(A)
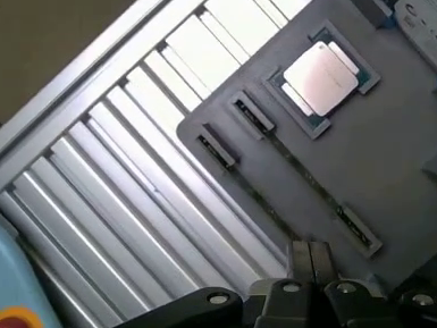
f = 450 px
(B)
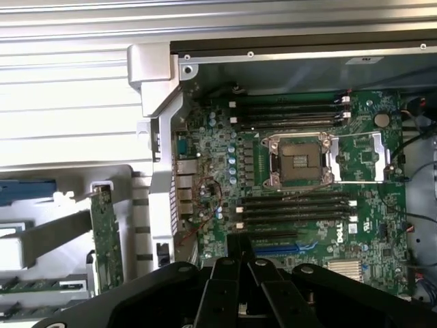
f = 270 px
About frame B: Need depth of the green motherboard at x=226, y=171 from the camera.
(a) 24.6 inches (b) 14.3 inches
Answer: (b) 14.3 inches
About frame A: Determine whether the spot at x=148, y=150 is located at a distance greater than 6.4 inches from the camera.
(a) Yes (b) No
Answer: (a) Yes
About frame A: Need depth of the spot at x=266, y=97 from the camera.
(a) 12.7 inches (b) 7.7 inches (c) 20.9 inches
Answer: (a) 12.7 inches
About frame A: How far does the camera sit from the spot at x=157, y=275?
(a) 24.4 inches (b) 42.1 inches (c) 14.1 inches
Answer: (c) 14.1 inches
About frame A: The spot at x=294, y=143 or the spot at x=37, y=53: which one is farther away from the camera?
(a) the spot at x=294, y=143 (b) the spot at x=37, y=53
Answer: (b) the spot at x=37, y=53
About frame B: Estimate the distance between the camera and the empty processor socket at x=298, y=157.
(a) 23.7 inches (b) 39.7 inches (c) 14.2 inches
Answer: (c) 14.2 inches
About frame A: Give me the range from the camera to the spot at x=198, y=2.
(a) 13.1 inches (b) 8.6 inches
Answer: (a) 13.1 inches
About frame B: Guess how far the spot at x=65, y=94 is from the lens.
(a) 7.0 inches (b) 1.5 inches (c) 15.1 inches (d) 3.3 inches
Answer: (c) 15.1 inches
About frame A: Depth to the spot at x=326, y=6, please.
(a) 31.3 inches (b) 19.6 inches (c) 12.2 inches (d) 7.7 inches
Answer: (c) 12.2 inches
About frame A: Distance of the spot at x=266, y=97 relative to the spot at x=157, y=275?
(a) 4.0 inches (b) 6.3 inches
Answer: (b) 6.3 inches
